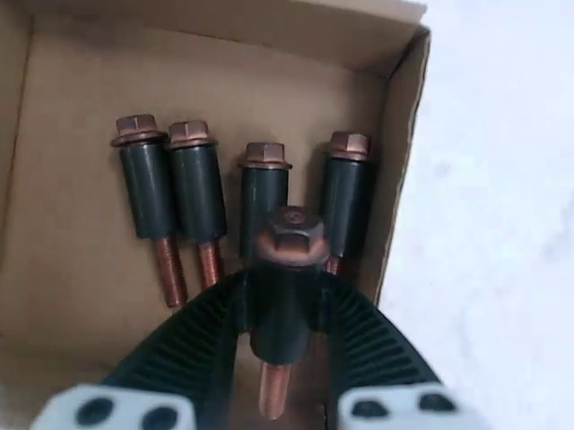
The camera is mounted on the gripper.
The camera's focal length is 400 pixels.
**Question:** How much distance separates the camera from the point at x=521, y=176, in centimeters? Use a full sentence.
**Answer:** From the lens, the point at x=521, y=176 is about 16 centimeters away.

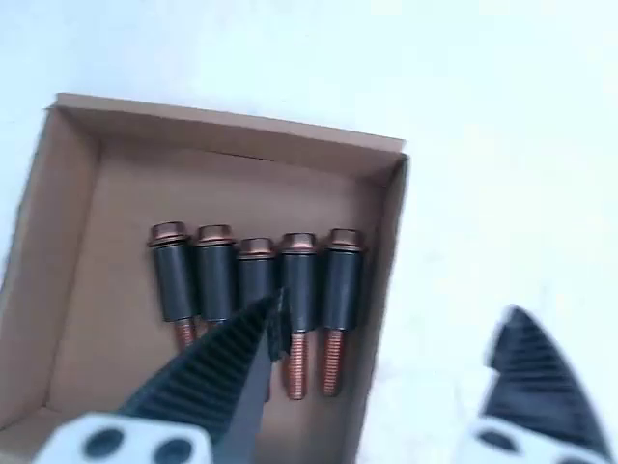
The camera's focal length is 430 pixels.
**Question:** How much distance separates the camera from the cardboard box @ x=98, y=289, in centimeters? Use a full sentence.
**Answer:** From the lens, the cardboard box @ x=98, y=289 is about 21 centimeters away.

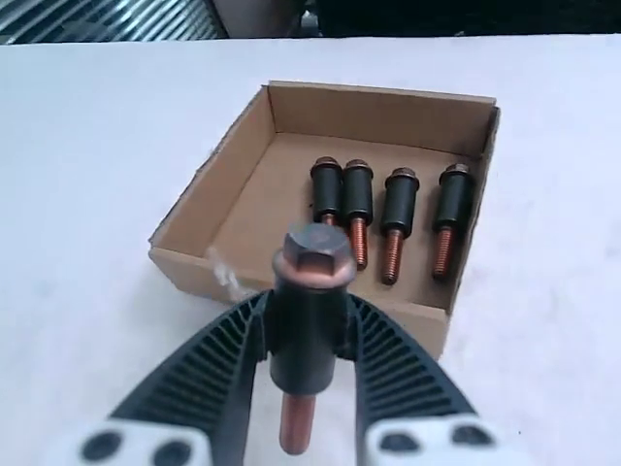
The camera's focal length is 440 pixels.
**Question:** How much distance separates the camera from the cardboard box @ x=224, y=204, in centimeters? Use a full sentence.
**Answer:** From the lens, the cardboard box @ x=224, y=204 is about 28 centimeters away.

